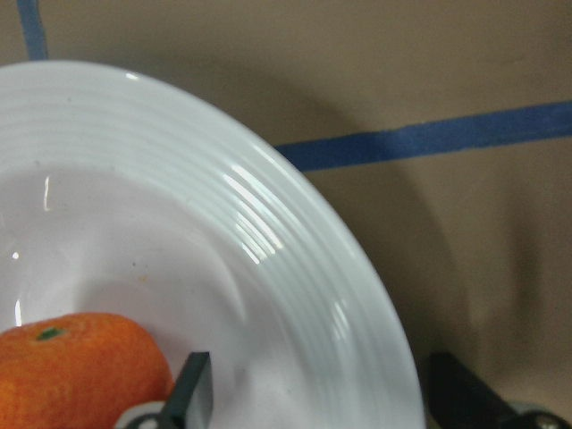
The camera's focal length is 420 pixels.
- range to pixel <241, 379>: 0.157 metres
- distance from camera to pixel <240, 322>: 0.149 metres
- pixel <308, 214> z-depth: 0.112 metres
